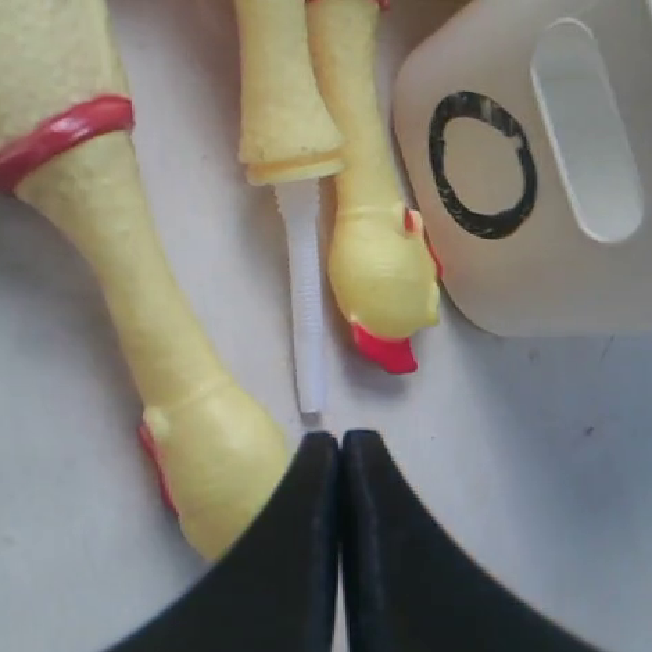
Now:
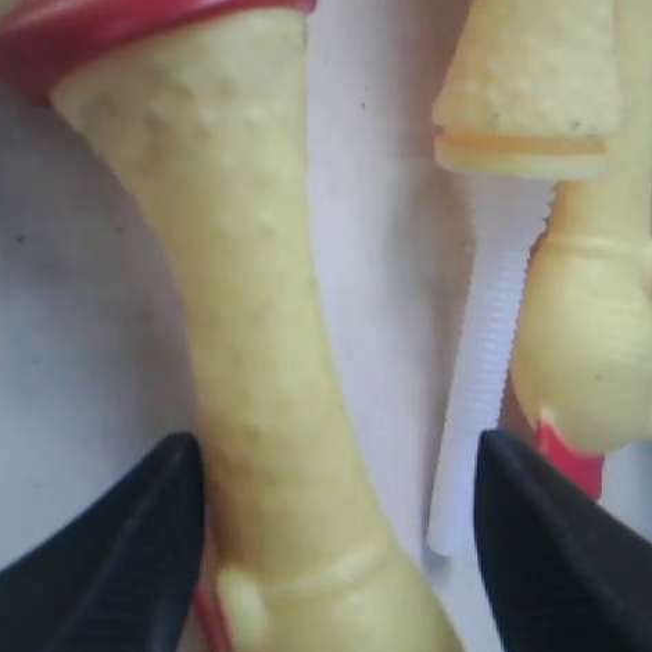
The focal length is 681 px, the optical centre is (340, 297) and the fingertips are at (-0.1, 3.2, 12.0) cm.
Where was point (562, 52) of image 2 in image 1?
[288, 111]
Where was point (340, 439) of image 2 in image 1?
[191, 329]
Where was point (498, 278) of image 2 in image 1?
[300, 240]
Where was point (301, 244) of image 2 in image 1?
[149, 236]
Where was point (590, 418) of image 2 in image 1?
[380, 314]
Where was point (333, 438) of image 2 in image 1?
[186, 329]
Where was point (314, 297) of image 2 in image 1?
[162, 261]
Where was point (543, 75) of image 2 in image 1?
[280, 126]
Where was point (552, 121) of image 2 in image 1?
[291, 149]
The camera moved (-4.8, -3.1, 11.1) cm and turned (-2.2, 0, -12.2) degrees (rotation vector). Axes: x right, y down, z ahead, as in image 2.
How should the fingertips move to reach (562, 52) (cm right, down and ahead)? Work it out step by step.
Same point in image 1: (288, 111)
Lens distortion: small
With the camera's turn undone = (288, 111) rotated by (2.2, 0, 12.2) degrees = (331, 76)
Shift in x = 331 - 562 = -231 px
Pixels from centre = 331 - 340 = -9 px
Depth = (focal length * move right - pixels from centre * move ahead) / shift = (681 * (-4.8) - (-9) * 11.1) / (-231) = (-3268.8 - (-99.9)) / (-231) = -3168.9 / (-231) = 13.7 cm
Right of the camera = (x - centre x) * depth / focal length = (562 - 340) * 13.7 / 681 = 4.5 cm
Down from the camera = (y - centre y) * depth / focal length = (52 - 297) * 13.7 / 681 = -4.9 cm
From the fingertips = (right, down, depth) - fingertips = (4.5, -4.9, 13.7) - (-0.1, 3.2, 12.0) = (4.6, -8.1, 1.7) cm
Would the fingertips close on that exact spot? no
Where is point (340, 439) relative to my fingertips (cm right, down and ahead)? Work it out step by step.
Same point in image 1: (191, 329)
Lens distortion: small
With the camera's turn undone = (191, 329) rotated by (2.2, 0, 12.2) degrees = (190, 271)
Shift in y = 271 - 439 = -168 px
Pixels from centre = 271 - 297 = -26 px
Depth = (focal length * move down - pixels from centre * move ahead) / shift = (681 * (-3.1) - (-26) * 11.1) / (-168) = (-2111.1 - (-288.6)) / (-168) = -1822.5 / (-168) = 10.8 cm
Right of the camera = (x - centre x) * depth / focal length = (340 - 340) * 10.8 / 681 = 0.0 cm
Down from the camera = (y - centre y) * depth / focal length = (439 - 297) * 10.8 / 681 = 2.3 cm
From the fingertips = (right, down, depth) - fingertips = (0.0, 2.3, 10.8) - (-0.1, 3.2, 12.0) = (0.1, -0.9, -1.2) cm
Would the fingertips close on that exact spot? maybe
